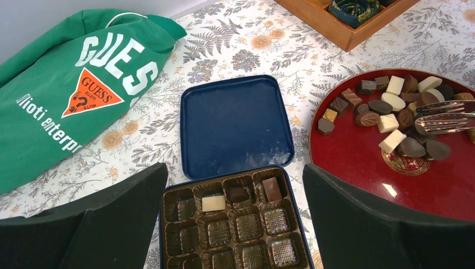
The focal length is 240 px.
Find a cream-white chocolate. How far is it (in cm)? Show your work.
Location: (395, 138)
Edge pixels: (384, 149), (401, 132)
Size in pixels = sqrt((401 - 384)^2 + (149 - 132)^2) = 24 px
Actual size: about 3.7 cm
Distance = focal length * actual size / size in pixels = 240 * 3.7 / 24 = 37.0 cm
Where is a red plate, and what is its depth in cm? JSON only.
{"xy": [429, 186], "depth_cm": 34.8}
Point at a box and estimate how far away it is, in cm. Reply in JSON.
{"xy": [312, 17], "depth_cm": 49.5}
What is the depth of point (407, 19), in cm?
49.4
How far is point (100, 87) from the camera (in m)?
0.445
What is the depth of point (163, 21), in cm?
48.4
